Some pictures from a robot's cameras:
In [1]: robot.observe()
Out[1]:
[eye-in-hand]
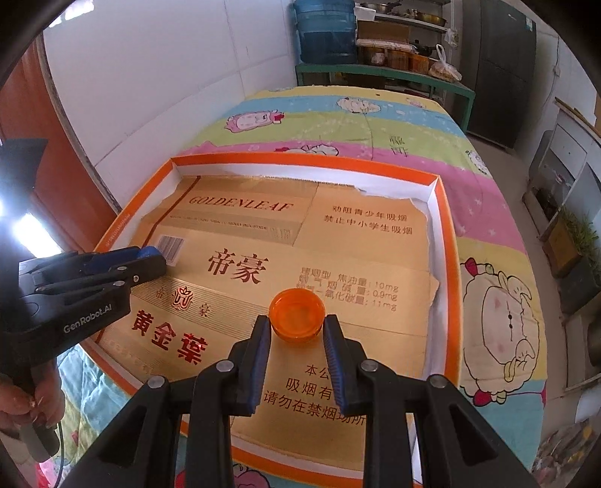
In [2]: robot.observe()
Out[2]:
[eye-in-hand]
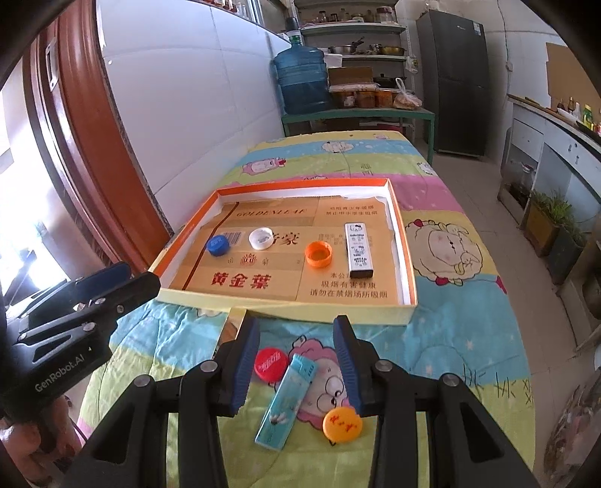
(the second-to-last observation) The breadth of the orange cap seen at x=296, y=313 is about 3.0cm.
